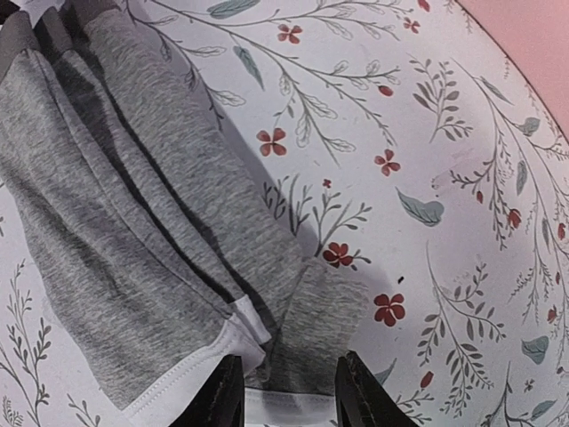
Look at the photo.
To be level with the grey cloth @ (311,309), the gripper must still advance 0.018 m.
